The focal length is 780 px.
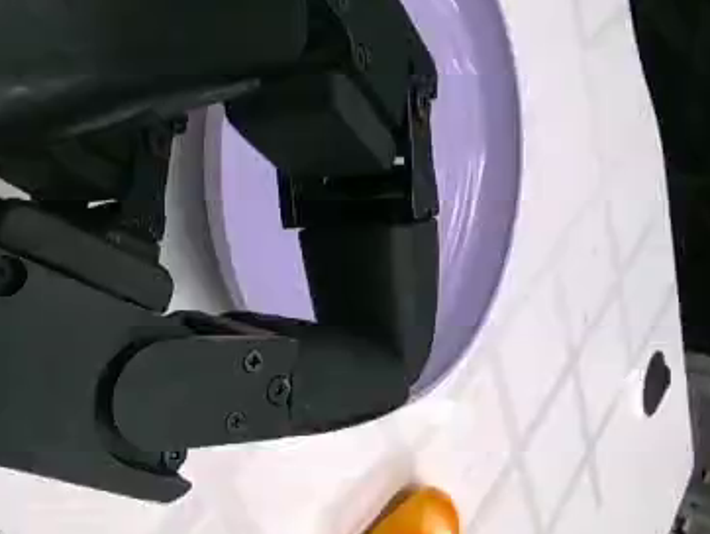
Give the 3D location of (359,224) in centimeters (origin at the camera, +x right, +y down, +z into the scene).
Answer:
(0.1, -0.7, 12.6)

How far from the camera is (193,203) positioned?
26.3 cm

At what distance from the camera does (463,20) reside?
1.178 ft

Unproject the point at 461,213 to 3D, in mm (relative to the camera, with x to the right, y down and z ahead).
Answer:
(52, -26, 382)

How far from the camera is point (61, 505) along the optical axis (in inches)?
9.28

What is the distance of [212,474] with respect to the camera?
11.26 inches

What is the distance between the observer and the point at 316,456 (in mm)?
334

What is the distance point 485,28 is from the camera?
36.3 cm

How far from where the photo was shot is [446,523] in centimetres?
37.0

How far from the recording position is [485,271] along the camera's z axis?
380 millimetres

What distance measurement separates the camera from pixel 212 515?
289mm
